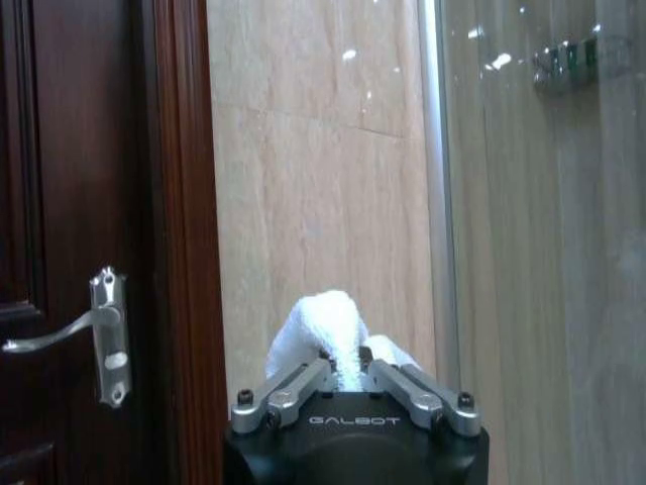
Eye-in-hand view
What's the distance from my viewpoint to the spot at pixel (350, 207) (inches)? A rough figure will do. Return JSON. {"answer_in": 25}
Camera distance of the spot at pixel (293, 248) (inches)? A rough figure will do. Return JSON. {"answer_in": 22}
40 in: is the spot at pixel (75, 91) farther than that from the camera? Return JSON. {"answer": false}
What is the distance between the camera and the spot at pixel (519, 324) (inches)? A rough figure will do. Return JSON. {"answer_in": 25}
